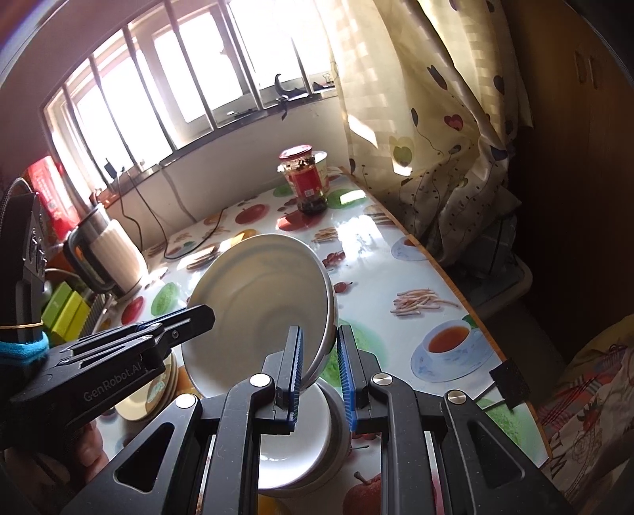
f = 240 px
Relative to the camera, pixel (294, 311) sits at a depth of 14.8 centimeters.
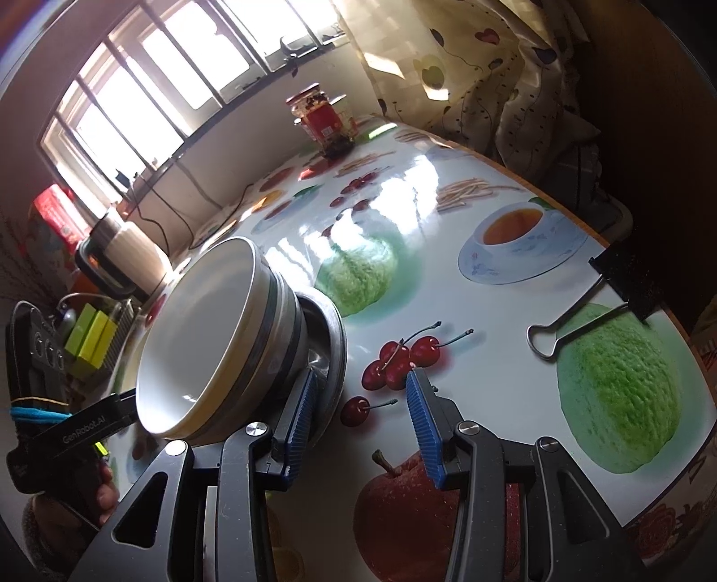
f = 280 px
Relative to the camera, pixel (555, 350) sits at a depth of 10.9 centimeters.
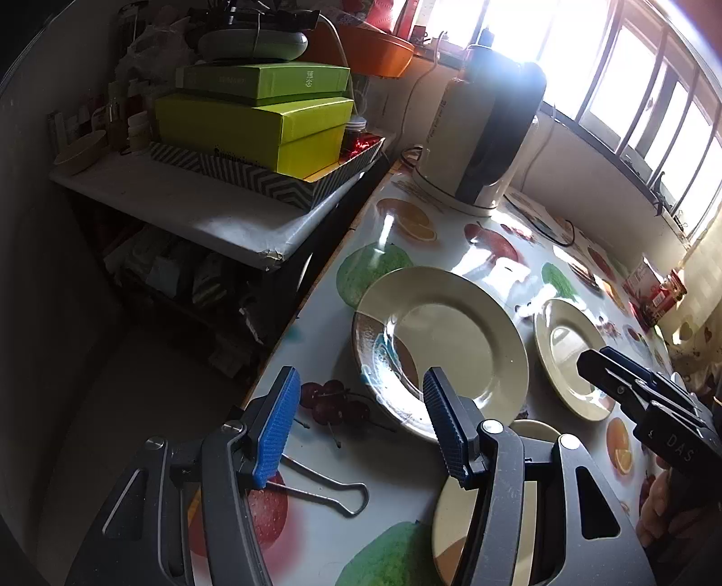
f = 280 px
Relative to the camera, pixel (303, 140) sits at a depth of 26.7 centimeters.
